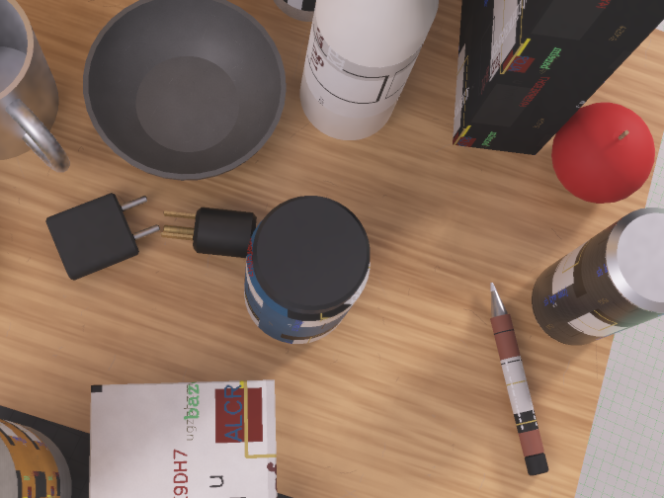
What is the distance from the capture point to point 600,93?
0.65 m

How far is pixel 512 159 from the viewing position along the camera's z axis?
2.084 feet

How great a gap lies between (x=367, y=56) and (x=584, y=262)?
0.507 feet

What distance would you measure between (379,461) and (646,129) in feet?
0.83

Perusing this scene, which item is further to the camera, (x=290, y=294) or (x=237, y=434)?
(x=237, y=434)

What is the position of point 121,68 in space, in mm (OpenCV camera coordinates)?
(-126, -108, 609)

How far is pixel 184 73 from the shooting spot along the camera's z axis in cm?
62.1

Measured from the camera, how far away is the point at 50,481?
1.640 ft

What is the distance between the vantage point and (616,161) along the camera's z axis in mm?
583

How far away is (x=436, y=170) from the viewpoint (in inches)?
24.74

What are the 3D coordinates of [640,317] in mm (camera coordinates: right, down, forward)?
(156, 35, 503)

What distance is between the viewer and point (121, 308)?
59.0 cm

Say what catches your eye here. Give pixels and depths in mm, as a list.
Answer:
- marker [517, 386]: 591 mm
- bowl [184, 87]: 620 mm
- can [622, 278]: 484 mm

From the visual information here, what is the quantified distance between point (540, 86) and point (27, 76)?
0.27 metres

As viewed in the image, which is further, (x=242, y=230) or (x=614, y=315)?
(x=242, y=230)

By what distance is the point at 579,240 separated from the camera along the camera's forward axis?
0.63m

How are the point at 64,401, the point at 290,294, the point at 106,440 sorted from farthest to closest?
the point at 64,401 → the point at 106,440 → the point at 290,294

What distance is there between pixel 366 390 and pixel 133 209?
0.572 ft
